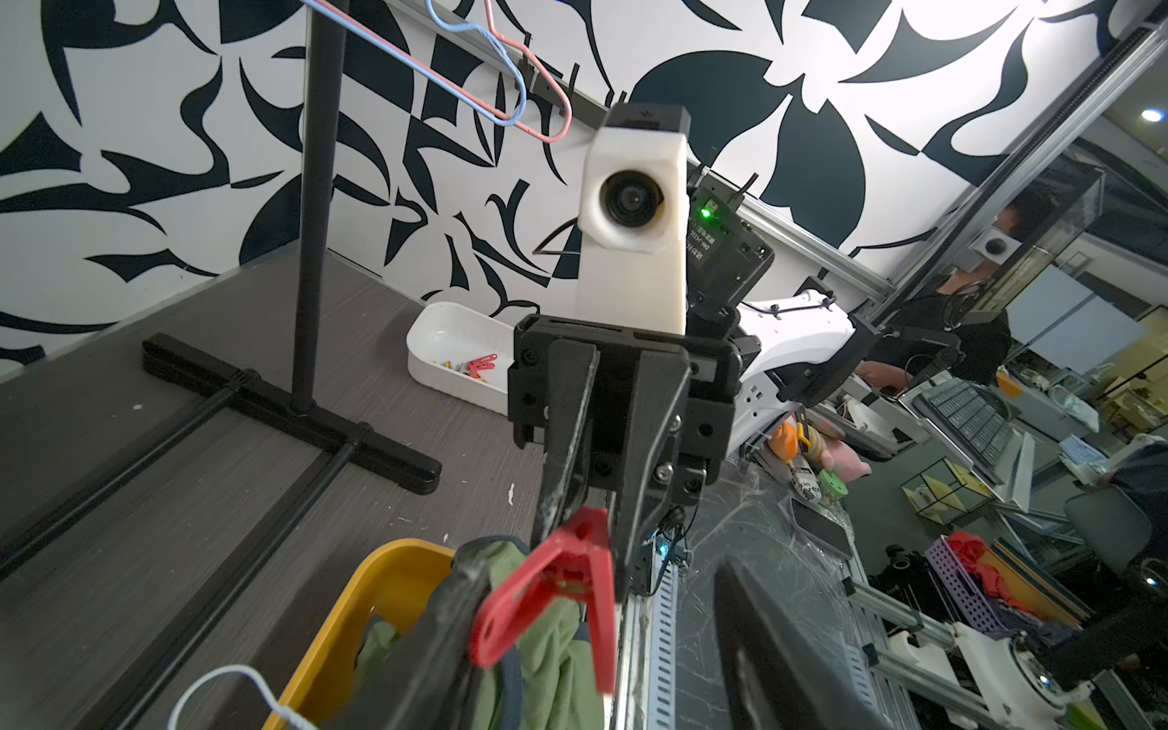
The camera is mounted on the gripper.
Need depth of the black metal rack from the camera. About 20.1 inches.
